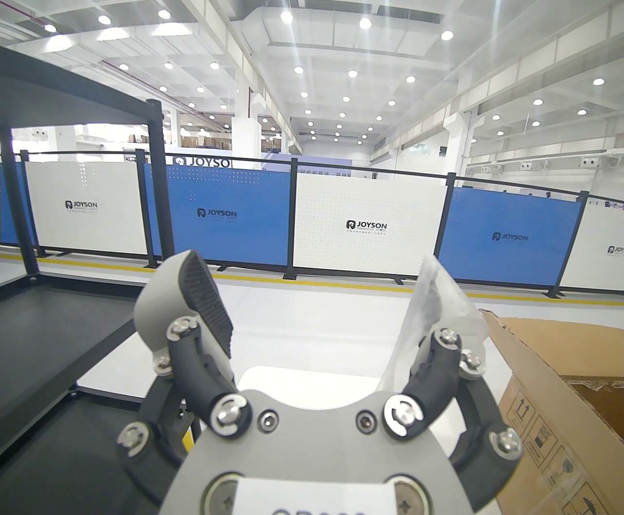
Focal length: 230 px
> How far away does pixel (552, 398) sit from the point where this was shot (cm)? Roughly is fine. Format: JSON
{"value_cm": 19}
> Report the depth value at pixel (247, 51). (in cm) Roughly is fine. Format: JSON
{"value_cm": 742}
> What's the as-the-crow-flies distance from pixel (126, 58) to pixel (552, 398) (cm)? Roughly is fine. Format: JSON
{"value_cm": 1159}
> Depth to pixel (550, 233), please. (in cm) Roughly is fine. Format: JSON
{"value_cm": 225}
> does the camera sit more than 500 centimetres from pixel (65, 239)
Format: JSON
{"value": false}
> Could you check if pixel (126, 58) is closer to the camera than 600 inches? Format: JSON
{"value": true}
